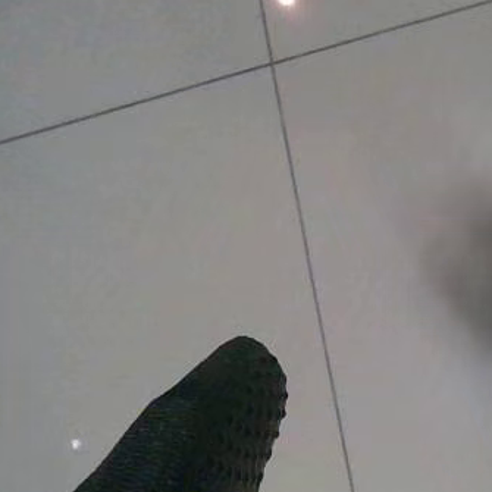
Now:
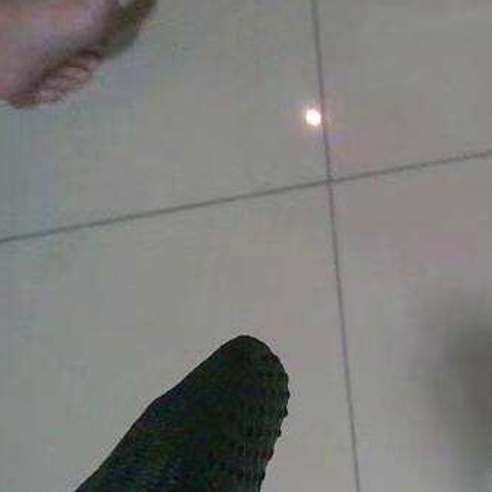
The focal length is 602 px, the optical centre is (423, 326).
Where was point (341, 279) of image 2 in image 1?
[295, 173]
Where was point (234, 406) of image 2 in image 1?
on the gripper
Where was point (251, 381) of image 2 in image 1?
on the gripper
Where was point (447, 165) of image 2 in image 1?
[398, 32]
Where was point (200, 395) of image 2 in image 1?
on the gripper
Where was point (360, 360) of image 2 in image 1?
[323, 259]
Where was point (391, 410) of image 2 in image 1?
[360, 308]
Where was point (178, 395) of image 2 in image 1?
on the gripper
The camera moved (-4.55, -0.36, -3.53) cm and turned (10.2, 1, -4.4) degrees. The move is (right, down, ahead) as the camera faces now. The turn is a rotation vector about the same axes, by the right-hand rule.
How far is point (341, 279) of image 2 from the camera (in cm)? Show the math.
In image 1: (295, 173)
Lens distortion: small
Without the rotation = (295, 173) rotated by (-10.2, -1, 4.4) degrees = (296, 273)
Parallax in x = 296 - 341 = -45 px
Pixels from centre = 296 - 423 = -127 px
Depth = (focal length * move right - pixels from centre * move ahead) / parallax = (602 * (-4.55) - (-127) * (-3.53)) / (-45) = (-2739.1 - 448.31) / (-45) = -3187.41 / (-45) = 70.8 cm
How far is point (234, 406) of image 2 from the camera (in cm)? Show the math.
In image 1: it moves with the camera, so can't triangulate
Depth by eye ~ 7.9 cm
